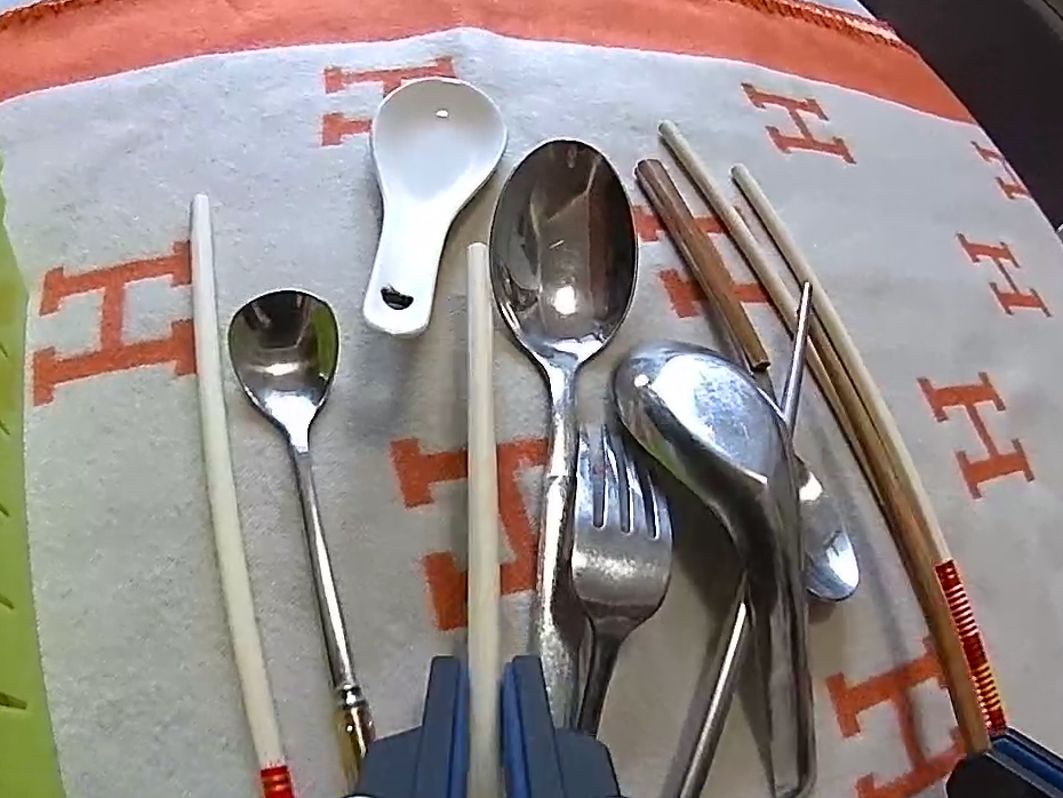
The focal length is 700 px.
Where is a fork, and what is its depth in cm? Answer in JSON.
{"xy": [623, 520], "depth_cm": 14.2}
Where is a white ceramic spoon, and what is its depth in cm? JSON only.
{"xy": [439, 134], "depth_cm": 19.3}
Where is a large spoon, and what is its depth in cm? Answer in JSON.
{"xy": [566, 253], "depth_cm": 16.8}
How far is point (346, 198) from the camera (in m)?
0.185
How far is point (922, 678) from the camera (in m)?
0.158
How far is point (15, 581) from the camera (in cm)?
12.3
